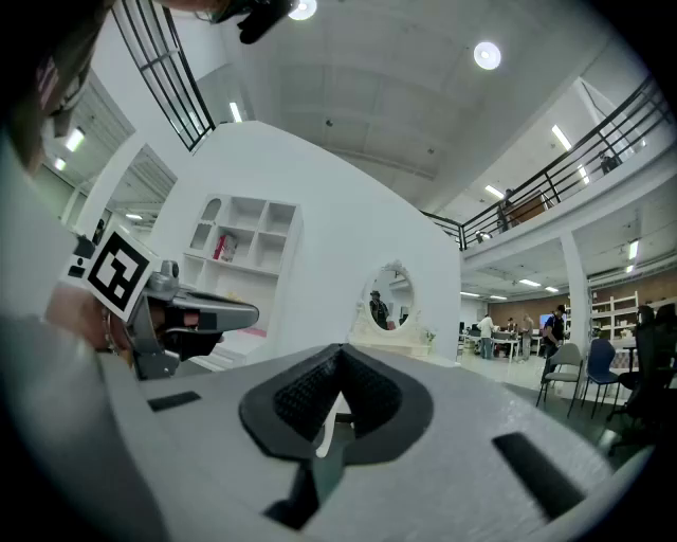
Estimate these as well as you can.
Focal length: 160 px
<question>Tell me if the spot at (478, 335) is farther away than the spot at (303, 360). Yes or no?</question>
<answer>yes</answer>
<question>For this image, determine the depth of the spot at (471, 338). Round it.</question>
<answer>approx. 554cm</answer>
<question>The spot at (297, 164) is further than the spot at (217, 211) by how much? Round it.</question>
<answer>approx. 53cm</answer>
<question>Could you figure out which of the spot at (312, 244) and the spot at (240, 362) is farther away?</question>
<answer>the spot at (312, 244)</answer>
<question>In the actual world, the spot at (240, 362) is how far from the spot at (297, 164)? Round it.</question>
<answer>approx. 209cm</answer>
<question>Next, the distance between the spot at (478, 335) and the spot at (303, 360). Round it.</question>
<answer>approx. 831cm</answer>
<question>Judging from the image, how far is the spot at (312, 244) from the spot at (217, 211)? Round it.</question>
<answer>approx. 99cm</answer>
